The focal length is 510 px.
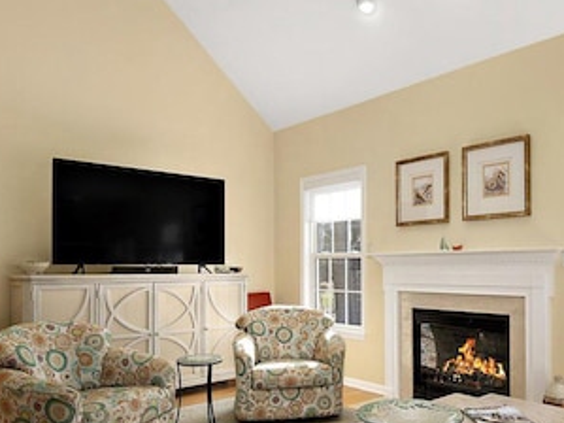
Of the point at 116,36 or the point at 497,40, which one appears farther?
the point at 116,36

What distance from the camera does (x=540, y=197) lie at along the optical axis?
3394mm

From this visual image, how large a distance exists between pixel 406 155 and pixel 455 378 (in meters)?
1.95

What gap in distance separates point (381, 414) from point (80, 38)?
14.0 feet

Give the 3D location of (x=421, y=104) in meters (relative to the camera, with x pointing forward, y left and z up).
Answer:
(4.36, -1.22, 0.90)

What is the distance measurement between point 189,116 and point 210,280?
68.7 inches

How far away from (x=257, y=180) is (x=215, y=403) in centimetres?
253

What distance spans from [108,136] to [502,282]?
368cm

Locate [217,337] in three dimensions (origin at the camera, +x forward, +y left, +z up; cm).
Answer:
(477, 55, -117)

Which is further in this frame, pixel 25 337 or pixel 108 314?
pixel 108 314

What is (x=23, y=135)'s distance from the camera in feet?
15.4

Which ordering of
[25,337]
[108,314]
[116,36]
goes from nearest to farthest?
[25,337] < [108,314] < [116,36]

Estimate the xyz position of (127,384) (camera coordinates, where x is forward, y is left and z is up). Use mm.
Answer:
(3330, 944, -1099)

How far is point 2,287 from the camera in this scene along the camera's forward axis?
4.50m

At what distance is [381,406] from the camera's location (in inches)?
85.9

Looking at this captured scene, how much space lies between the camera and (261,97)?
5.76 meters

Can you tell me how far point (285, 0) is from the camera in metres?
4.52

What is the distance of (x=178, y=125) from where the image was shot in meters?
5.44

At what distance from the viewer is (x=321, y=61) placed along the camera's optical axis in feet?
16.0

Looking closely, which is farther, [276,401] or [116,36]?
[116,36]

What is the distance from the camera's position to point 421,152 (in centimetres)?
434

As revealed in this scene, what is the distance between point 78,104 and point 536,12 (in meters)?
3.80

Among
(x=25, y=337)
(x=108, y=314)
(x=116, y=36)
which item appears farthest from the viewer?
(x=116, y=36)
